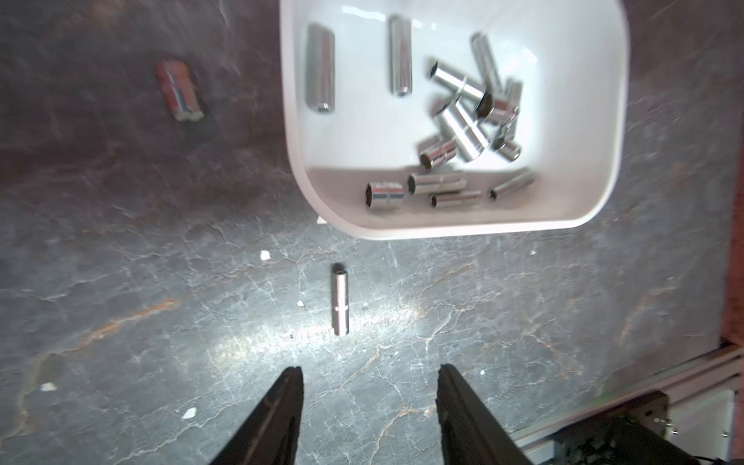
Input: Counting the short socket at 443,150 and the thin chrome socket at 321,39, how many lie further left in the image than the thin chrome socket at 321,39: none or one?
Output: none
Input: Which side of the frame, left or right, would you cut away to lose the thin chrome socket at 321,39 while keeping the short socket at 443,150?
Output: left
